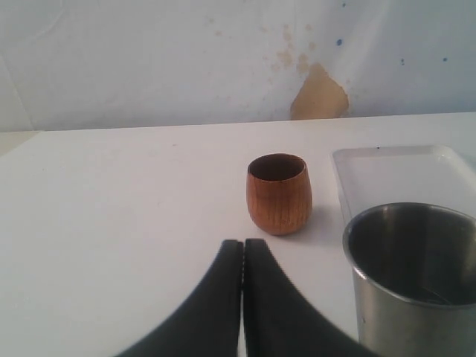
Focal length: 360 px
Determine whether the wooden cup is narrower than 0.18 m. yep
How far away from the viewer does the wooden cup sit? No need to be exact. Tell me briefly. 0.38 m, roughly.
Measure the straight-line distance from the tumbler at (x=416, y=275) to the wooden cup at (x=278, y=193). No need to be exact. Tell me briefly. Best guess: 0.15 m.
